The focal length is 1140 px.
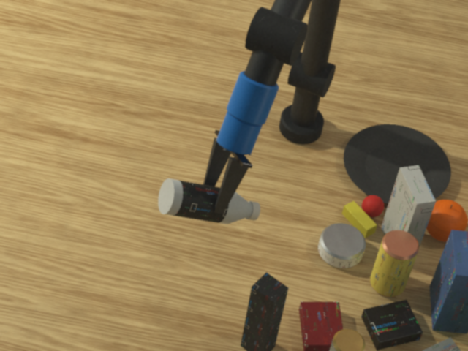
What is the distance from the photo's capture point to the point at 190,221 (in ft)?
7.05

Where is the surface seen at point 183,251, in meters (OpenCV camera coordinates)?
(-0.093, 0.141, 2.102)

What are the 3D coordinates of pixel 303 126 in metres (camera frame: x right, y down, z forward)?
(0.138, -0.097, 2.288)

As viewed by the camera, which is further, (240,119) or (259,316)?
(259,316)

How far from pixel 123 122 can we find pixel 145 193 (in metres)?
0.19

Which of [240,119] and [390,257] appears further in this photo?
[390,257]

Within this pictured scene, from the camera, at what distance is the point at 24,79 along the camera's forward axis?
2.35 metres

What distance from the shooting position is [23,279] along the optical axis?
2.03m

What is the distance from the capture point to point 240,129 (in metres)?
1.73

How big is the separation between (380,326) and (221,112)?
591 mm

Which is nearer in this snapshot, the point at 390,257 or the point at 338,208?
the point at 390,257

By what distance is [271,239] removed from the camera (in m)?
2.14

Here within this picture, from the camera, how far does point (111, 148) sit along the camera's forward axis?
88.56 inches

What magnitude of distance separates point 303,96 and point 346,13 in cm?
42.9

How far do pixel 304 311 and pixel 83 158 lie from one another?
543mm

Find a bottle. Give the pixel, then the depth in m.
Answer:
(202, 202), 1.769 m

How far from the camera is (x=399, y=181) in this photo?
6.766ft

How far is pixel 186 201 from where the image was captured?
1.76 m

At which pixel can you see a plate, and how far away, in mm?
[391, 152], 2309 mm
